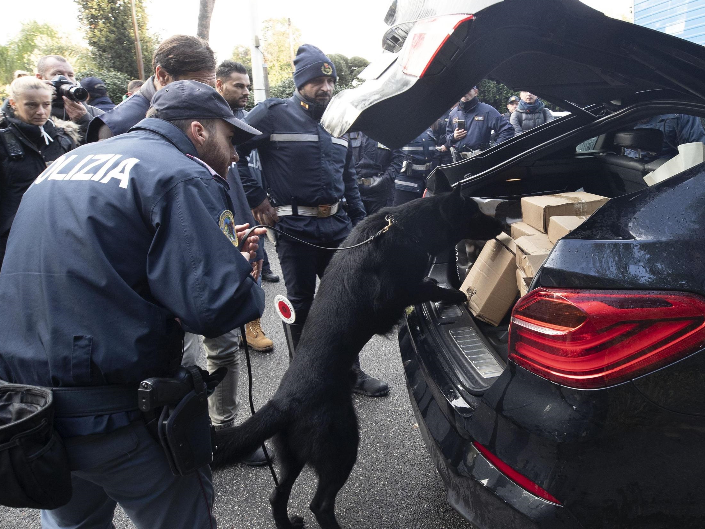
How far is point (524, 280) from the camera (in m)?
2.344
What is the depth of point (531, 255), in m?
2.307
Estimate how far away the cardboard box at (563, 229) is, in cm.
225.0
